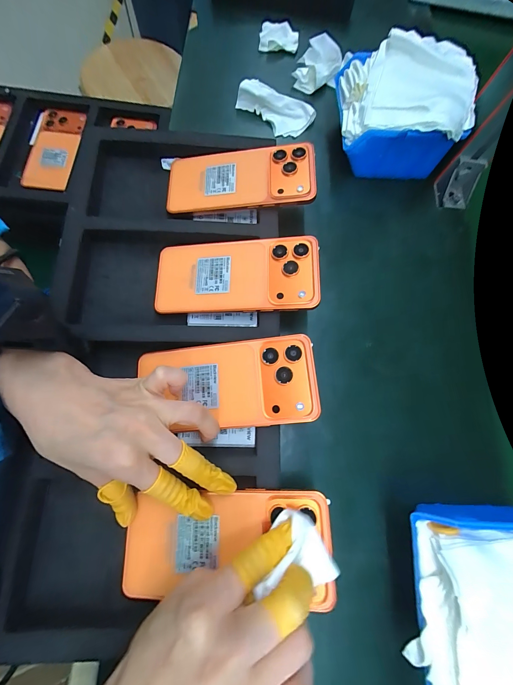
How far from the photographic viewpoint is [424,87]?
0.277m

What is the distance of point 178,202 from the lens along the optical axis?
303mm

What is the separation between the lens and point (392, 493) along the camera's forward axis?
0.258m

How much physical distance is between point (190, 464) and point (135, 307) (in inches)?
6.64

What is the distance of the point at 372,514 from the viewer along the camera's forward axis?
253 millimetres

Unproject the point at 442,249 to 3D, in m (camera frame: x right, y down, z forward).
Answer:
(0.223, -0.111, 0.328)

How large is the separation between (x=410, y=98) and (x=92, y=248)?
364 mm

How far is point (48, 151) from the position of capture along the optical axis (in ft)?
1.430

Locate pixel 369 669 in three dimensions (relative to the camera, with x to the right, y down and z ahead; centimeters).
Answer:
(9.3, 26.9, 22.6)

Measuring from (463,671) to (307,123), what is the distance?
0.545 m

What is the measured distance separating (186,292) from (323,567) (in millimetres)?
253

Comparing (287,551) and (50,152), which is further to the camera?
(50,152)

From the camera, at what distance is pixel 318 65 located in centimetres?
37.2

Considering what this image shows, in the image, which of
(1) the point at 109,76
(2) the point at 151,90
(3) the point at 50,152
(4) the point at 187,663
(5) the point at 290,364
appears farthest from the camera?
(1) the point at 109,76

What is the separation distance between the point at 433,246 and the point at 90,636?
19.19 inches

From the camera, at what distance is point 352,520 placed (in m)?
0.252

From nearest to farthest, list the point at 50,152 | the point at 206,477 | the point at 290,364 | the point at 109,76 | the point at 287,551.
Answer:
the point at 287,551
the point at 206,477
the point at 290,364
the point at 50,152
the point at 109,76

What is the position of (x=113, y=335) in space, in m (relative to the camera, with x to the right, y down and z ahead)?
(-0.133, -0.006, 0.255)

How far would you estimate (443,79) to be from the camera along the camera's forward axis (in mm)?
274

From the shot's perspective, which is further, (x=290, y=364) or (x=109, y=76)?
(x=109, y=76)

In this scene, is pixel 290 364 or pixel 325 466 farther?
pixel 325 466

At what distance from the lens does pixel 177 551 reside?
0.216m

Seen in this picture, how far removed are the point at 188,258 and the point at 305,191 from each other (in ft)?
0.459
